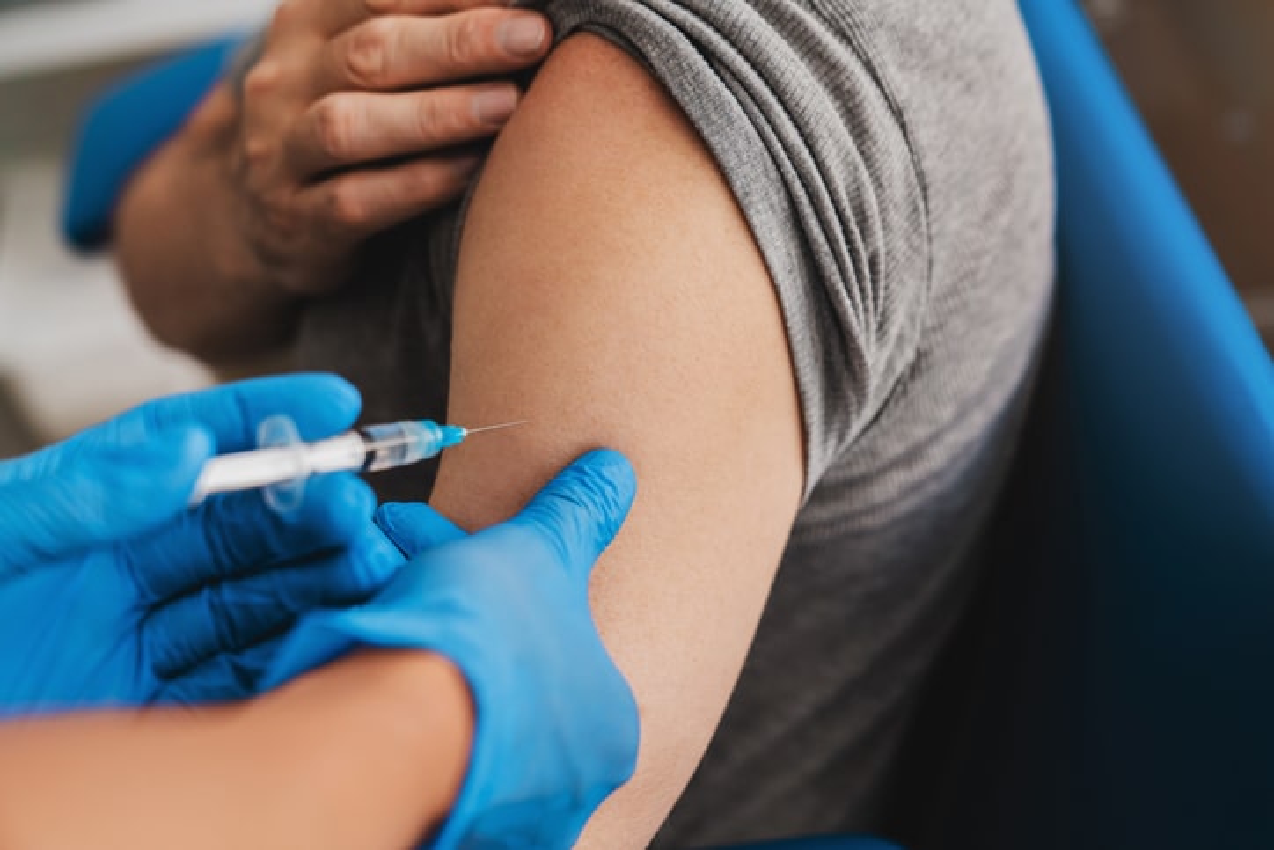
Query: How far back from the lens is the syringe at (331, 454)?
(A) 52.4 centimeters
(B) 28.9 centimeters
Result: (A)
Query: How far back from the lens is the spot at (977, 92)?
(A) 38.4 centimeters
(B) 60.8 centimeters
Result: (B)
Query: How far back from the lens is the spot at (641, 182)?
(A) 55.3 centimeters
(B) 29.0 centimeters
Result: (A)
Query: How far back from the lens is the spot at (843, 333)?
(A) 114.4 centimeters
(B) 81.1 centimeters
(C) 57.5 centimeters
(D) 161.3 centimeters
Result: (C)
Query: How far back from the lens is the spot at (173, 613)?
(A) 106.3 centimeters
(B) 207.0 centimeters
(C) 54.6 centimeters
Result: (C)
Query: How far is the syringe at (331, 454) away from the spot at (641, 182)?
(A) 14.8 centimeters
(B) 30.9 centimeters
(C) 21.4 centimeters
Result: (A)
